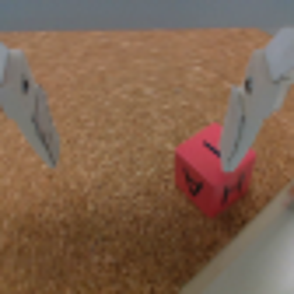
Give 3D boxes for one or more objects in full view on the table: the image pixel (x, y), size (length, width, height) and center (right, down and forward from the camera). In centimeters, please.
- red letter cube: [201, 176], [3.7, 3.4, 3.6], [4.0, 1.6, 22.5] cm

